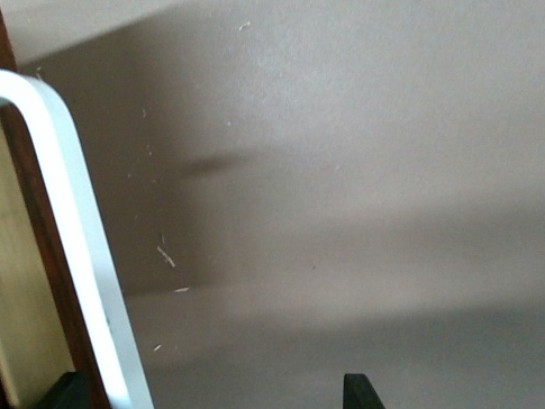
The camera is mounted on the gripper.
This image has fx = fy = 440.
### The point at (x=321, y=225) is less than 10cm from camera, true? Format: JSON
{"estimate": false}

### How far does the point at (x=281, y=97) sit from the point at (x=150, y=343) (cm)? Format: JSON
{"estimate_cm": 18.6}

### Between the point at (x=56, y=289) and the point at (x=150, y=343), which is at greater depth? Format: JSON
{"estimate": "point at (x=150, y=343)"}

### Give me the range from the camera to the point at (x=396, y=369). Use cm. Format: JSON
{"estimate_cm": 26.6}

